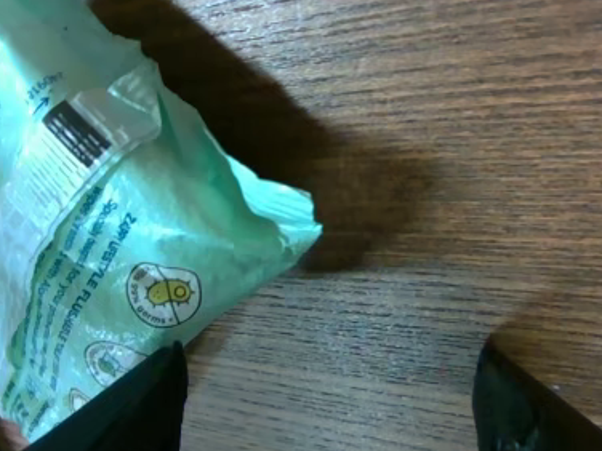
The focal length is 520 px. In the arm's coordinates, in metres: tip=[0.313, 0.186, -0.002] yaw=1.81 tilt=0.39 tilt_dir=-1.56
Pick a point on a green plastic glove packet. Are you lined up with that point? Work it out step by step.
Green plastic glove packet: at (92, 232)
Going straight down, the gripper lands at: (354, 334)
Error right in the picture ≈ -0.031 m
Error up in the picture ≈ 0.031 m
Picture right, in the arm's axes = (cos(yaw), sin(yaw)) = (cos(1.81), sin(1.81)) = (-0.237, 0.972)
Picture up, in the arm's axes = (-sin(yaw), cos(yaw)) = (-0.972, -0.237)
Move = error right · picture right + error up · picture up = -0.031 · (-0.237, 0.972) + 0.031 · (-0.972, -0.237) = (-0.023, -0.037) m
New position = tip + move = (0.313, 0.186) + (-0.023, -0.037) = (0.290, 0.149) m
Length of the move = √((-0.023)² + (-0.037)²) = 0.044 m
Lined up (within 0.02 m)? 0.044 ≥ 0.02, so no
